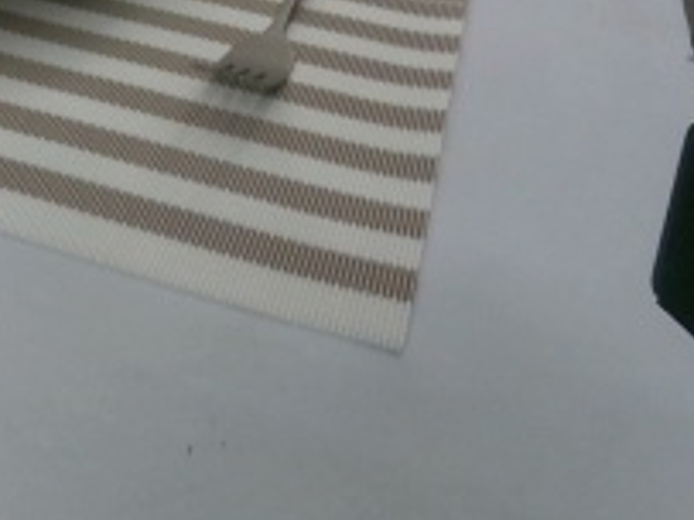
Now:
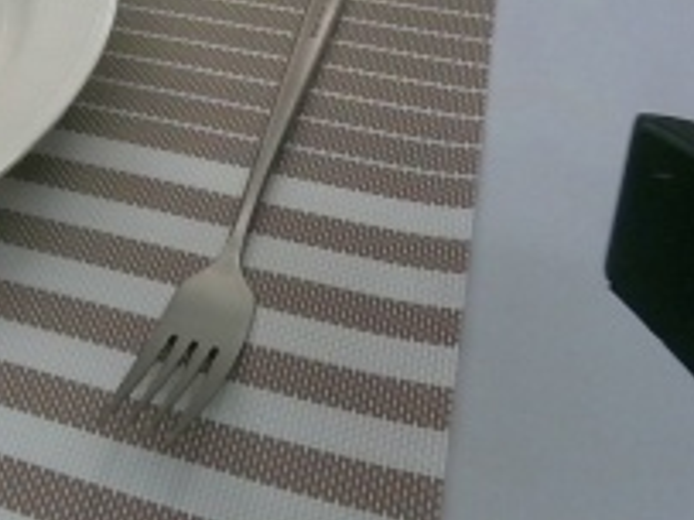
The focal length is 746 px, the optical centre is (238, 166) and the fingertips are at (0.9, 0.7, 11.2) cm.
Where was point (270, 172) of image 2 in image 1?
out of view
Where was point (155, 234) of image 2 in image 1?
[216, 17]
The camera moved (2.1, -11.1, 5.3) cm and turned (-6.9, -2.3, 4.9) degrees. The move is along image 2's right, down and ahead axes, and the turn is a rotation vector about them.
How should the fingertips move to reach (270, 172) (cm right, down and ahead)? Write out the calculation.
Same point in image 1: out of view, so can't triangulate
Depth ≈ 23.5 cm
Right of the camera = (x - centre x) × depth / focal length = (270 - 238) × 23.5 / 746 = 1.0 cm
Down from the camera = (y - centre y) × depth / focal length = (172 - 166) × 23.5 / 746 = 0.2 cm
Offset = (right, down, depth) - fingertips = (1.0, 0.2, 23.5) - (0.9, 0.7, 11.2) = (0.1, -0.5, 12.3) cm
Would the fingertips close on that exact spot? no
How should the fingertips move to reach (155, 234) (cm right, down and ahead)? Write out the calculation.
Same point in image 1: (216, 17)
Lens distortion: small
Corrected for the turn = (216, 17) rotated by (6.9, 2.3, -4.9) degrees = (229, -78)
Shift in y = -78 - 234 = -312 px
Pixels from centre = -78 - 166 = -244 px
Depth = (focal length × move down - pixels from centre × move ahead) / shift = (746 × (-11.1) - (-244) × 5.3) / (-312) = (-8280.6 - (-1293.2)) / (-312) = -6987.4 / (-312) = 22.4 cm
Right of the camera = (x - centre x) × depth / focal length = (155 - 238) × 22.4 / 746 = -2.5 cm
Down from the camera = (y - centre y) × depth / focal length = (234 - 166) × 22.4 / 746 = 2.0 cm
Offset = (right, down, depth) - fingertips = (-2.5, 2.0, 22.4) - (0.9, 0.7, 11.2) = (-3.4, 1.3, 11.2) cm
Would the fingertips close on that exact spot? no
